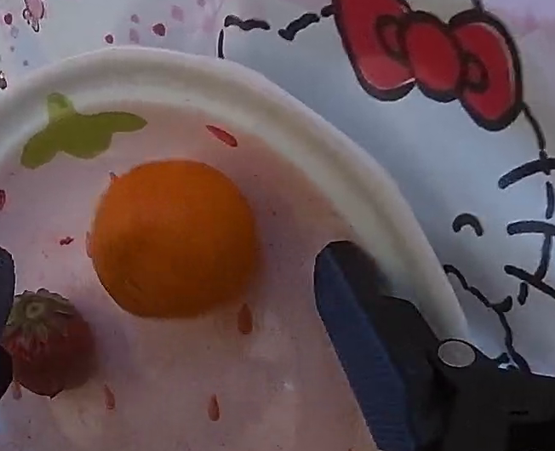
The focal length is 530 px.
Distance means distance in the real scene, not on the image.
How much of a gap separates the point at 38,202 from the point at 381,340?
129 mm

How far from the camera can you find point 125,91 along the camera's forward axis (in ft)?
0.445

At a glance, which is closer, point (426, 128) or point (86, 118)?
point (426, 128)

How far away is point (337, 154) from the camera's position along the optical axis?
4.33 inches

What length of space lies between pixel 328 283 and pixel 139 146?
7.1cm

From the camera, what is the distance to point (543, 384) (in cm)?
8.6

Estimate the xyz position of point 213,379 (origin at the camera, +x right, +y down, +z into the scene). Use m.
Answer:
(-0.018, 0.047, 0.155)

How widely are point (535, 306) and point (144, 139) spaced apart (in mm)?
113

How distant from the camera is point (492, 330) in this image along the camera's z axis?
0.115 meters

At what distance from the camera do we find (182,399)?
16.0 centimetres

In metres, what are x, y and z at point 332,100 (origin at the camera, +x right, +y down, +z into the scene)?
(0.013, -0.028, 0.119)

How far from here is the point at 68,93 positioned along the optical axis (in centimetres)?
14.3

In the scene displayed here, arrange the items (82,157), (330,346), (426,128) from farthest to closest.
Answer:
(82,157)
(330,346)
(426,128)

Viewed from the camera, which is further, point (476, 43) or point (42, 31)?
point (42, 31)

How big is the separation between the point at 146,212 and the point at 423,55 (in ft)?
0.235

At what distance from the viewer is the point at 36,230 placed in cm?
17.2

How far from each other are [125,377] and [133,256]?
6.6 cm

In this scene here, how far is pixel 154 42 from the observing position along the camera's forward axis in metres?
0.133

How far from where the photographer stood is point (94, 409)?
174mm

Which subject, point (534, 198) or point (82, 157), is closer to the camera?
point (534, 198)

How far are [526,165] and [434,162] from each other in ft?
0.069

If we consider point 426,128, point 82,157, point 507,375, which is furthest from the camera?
point 82,157

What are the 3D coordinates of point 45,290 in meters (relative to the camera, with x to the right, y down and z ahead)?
(-0.082, 0.026, 0.178)
